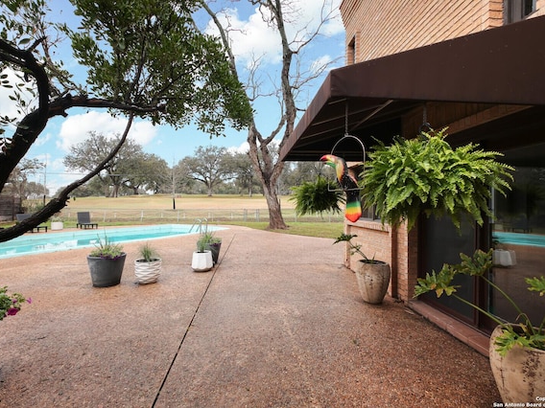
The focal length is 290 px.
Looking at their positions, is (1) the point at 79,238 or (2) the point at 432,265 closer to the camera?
(2) the point at 432,265

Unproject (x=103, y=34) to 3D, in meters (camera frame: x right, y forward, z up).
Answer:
(-1.78, 3.00, 1.78)

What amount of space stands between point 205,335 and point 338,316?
6.36ft

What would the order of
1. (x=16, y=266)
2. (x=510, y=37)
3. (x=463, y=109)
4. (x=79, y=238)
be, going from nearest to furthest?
1. (x=510, y=37)
2. (x=463, y=109)
3. (x=16, y=266)
4. (x=79, y=238)

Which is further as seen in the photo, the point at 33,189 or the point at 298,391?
the point at 33,189

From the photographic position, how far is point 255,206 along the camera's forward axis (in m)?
38.5

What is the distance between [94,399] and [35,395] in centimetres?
57

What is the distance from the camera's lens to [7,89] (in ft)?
7.78

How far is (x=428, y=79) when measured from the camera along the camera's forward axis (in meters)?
2.22

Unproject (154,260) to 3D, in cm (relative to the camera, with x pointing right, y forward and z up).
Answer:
(-249, 605, -121)

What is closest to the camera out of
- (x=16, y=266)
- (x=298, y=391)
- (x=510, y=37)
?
(x=510, y=37)

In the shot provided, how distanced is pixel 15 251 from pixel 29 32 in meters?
12.5

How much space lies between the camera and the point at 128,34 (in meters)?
2.99

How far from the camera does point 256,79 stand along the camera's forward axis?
18.4 meters

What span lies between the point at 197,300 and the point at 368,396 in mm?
3295

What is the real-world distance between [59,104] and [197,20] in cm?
837

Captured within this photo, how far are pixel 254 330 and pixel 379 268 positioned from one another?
2.19 m

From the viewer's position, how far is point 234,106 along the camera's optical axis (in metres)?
4.42

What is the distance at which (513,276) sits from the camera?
3.22 metres

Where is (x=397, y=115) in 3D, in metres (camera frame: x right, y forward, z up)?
(1.92, 4.41, 1.36)

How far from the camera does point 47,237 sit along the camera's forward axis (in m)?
13.6

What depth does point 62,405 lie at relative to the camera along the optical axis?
94.0 inches

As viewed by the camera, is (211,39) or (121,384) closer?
(121,384)
